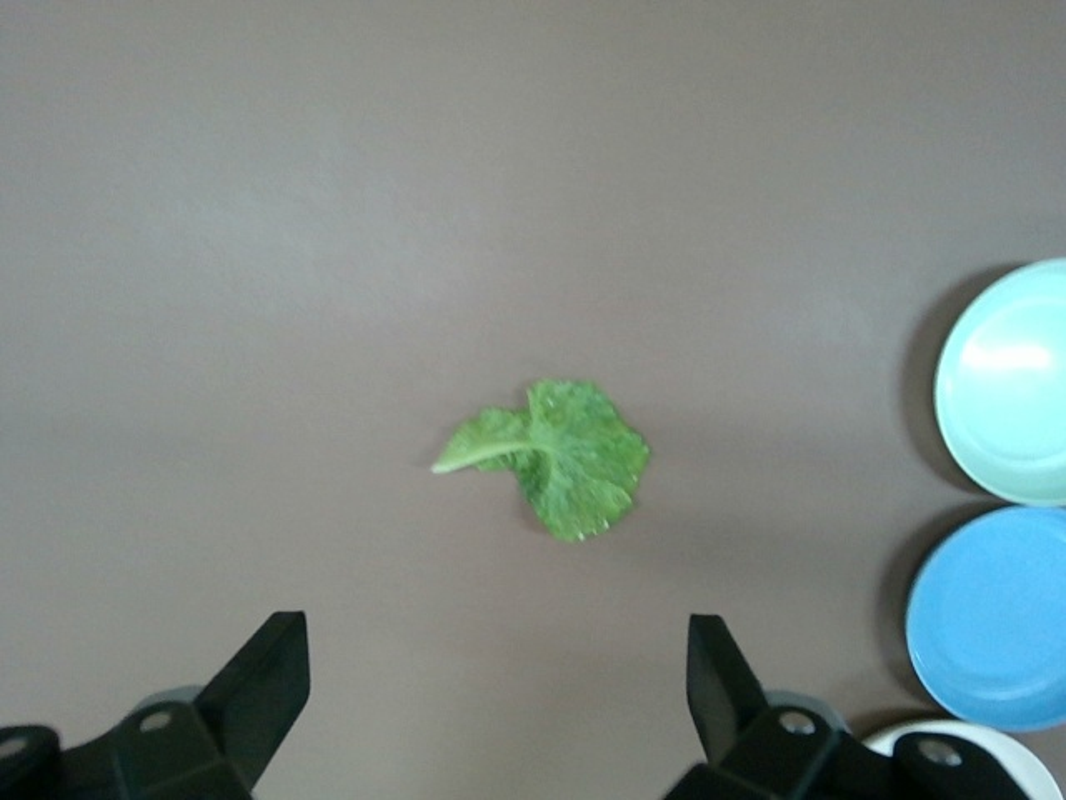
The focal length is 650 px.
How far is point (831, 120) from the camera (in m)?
0.512
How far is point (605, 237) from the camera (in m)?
0.522
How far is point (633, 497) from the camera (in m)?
0.548
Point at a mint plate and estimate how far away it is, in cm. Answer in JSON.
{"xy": [1010, 384], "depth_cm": 53.0}
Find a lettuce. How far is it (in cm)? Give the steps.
Position in the image: (558, 454)
Edges: (481, 411), (634, 492)
Span in the image = √((634 - 481)² + (492 - 411)²) = 173 px
Physical span ≈ 14.4 cm
Depth = focal length × physical span / span in the image = 650 × 14.4 / 173 = 54.1 cm
